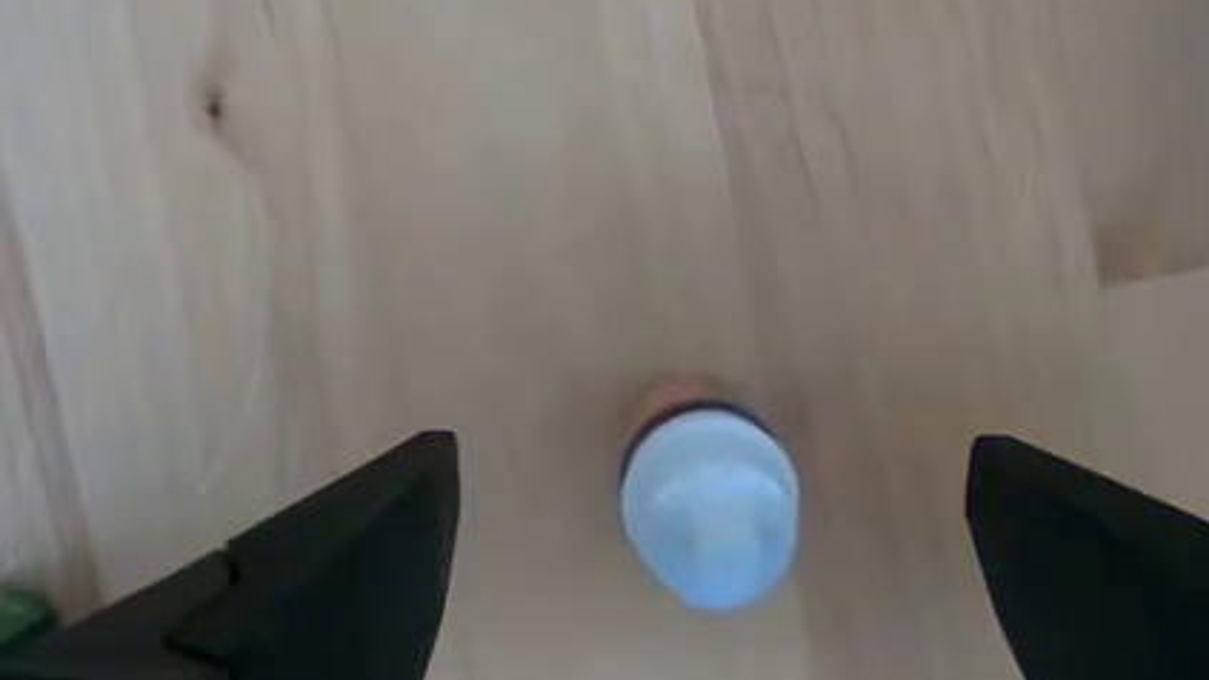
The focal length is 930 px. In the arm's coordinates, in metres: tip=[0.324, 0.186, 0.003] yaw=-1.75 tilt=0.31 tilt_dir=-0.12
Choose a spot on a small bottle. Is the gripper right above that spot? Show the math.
Small bottle: at (707, 470)
Spot straight below the gripper: (726, 479)
Error right in the image ≈ -0.004 m
Error up in the image ≈ 0.005 m
Image right, in the arm's axes = (cos(yaw), sin(yaw)) = (cos(-1.75), sin(-1.75)) = (-0.178, -0.984)
Image up, in the arm's axes = (-sin(yaw), cos(yaw)) = (0.984, -0.178)
Move = error right × image right + error up × image up = -0.004 × (-0.178, -0.984) + 0.005 × (0.984, -0.178) = (0.006, 0.003) m
New position = tip + move = (0.324, 0.186) + (0.006, 0.003) = (0.330, 0.189) m
Distance to move = √(0.006² + 0.003²) = 0.007 m
Lined up (within 0.02 m)? 0.007 < 0.02, so yes
